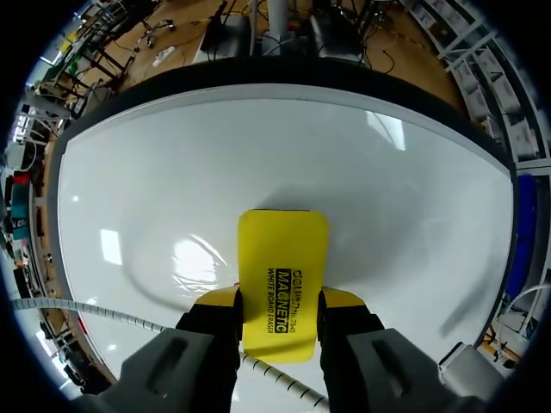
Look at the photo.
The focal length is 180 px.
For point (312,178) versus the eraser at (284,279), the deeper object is point (312,178).
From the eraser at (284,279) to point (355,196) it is 7.9 centimeters.
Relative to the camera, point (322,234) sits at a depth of 9.0 centimeters.
